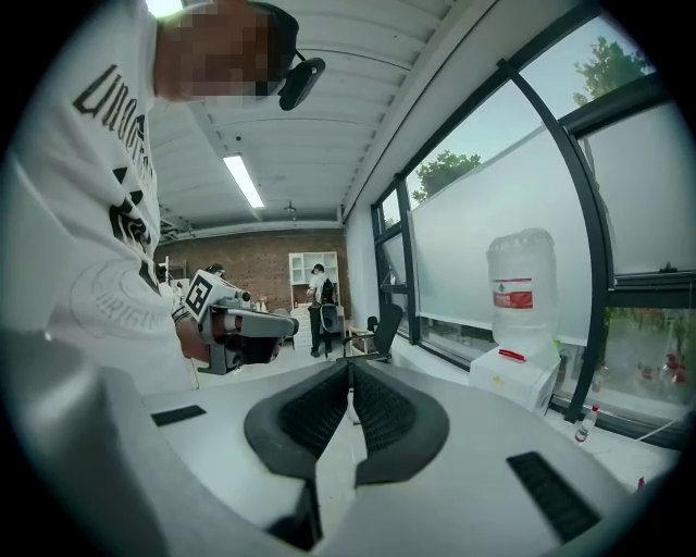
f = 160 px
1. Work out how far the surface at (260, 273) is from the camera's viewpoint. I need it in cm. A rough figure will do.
The surface at (260, 273) sits about 324 cm away.
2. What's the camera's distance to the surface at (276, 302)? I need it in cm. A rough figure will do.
Approximately 332 cm.
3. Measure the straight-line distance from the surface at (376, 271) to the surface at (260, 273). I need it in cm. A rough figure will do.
roughly 243 cm
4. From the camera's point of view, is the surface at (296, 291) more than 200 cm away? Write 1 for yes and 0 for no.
1
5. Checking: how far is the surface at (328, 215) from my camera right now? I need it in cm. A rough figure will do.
The camera is 351 cm from the surface at (328, 215).
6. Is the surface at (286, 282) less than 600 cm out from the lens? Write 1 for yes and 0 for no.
1
